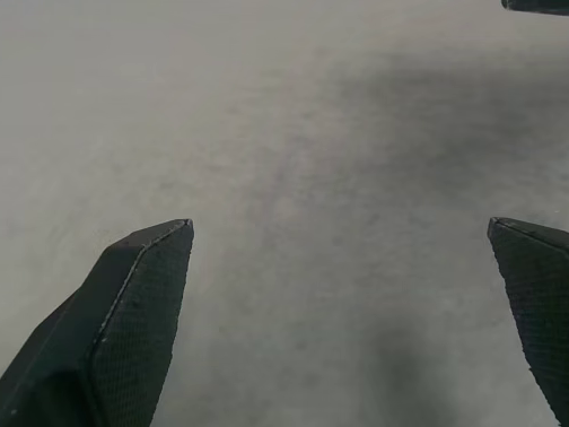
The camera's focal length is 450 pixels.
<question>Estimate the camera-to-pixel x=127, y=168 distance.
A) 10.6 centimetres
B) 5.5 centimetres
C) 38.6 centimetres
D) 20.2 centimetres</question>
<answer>D)</answer>
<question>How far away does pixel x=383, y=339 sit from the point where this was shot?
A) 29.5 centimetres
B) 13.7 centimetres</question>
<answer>B)</answer>
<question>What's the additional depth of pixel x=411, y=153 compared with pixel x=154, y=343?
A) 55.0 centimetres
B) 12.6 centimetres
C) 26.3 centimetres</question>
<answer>B)</answer>
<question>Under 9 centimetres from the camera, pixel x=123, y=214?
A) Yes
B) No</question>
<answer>B)</answer>
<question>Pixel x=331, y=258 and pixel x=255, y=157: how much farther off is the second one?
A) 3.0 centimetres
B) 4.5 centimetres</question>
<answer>B)</answer>
